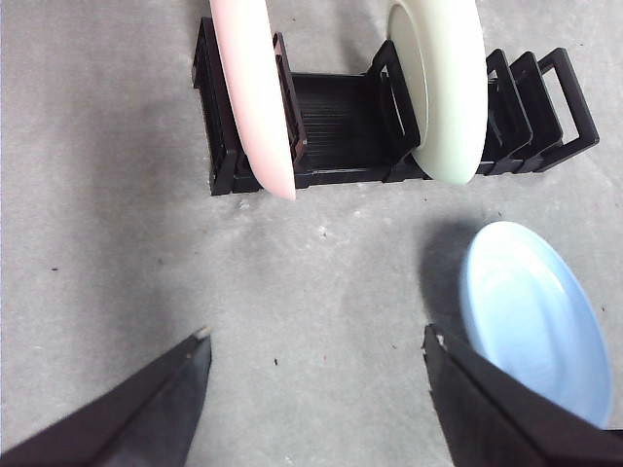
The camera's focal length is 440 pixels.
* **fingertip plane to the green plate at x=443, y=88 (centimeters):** 22.0
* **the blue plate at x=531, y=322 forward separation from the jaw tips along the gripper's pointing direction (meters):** 0.296
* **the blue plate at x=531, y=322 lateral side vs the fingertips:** right
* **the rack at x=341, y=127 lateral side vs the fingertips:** right
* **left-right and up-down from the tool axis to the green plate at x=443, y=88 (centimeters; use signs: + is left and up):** [-8.6, 5.8]
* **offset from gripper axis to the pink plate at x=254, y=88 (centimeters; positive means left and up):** [3.6, 6.1]
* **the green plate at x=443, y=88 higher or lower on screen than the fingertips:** higher
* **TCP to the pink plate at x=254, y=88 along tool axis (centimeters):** 15.2
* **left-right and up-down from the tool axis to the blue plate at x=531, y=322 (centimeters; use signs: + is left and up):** [-22.0, -17.7]
